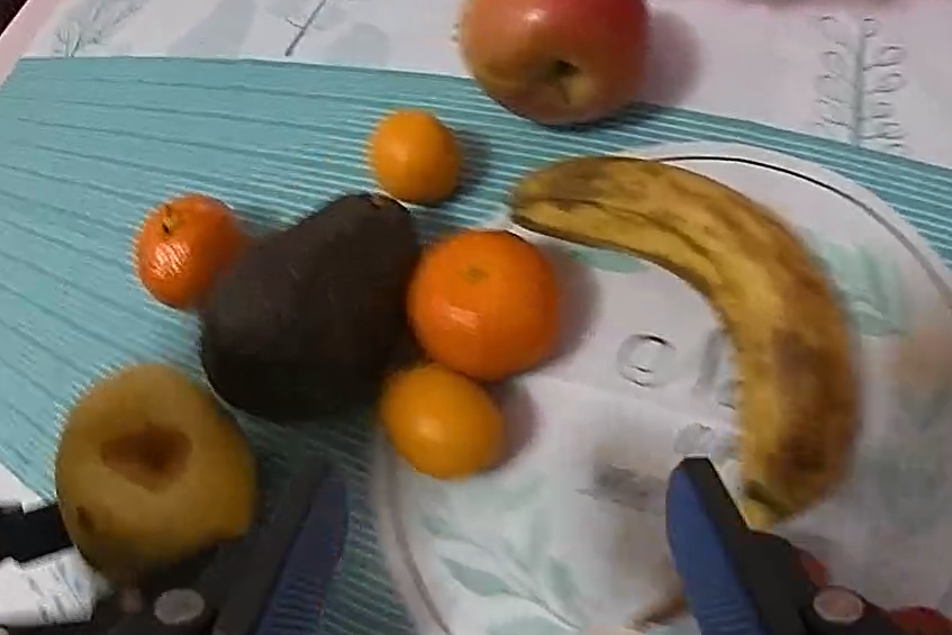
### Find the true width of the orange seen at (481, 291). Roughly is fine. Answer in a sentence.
I'd say 4 cm.

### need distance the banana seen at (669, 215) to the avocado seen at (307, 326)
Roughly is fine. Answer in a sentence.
It's about 11 cm.

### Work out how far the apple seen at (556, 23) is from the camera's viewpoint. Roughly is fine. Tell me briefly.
Roughly 21 cm from the viewpoint.

